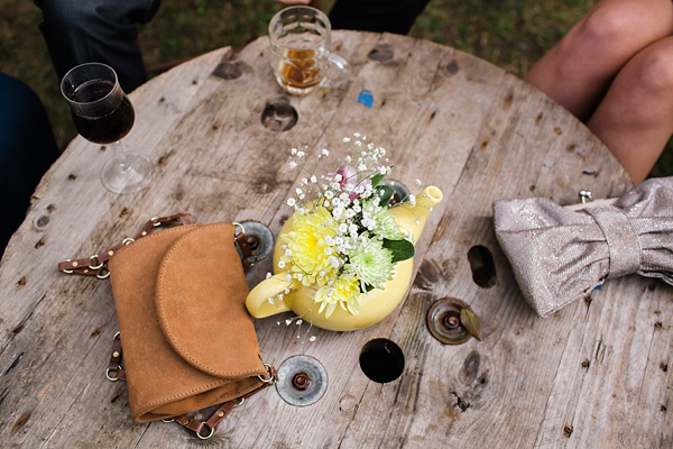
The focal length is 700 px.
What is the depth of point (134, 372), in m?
0.746
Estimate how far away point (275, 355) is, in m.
0.807
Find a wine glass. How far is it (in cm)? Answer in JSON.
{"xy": [105, 124], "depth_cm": 81.5}
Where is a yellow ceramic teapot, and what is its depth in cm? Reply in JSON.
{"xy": [367, 301], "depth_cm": 74.9}
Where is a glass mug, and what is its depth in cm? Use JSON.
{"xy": [304, 52], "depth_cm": 94.5}
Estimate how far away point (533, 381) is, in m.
0.803
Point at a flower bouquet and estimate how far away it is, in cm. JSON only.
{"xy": [343, 243], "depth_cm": 65.2}
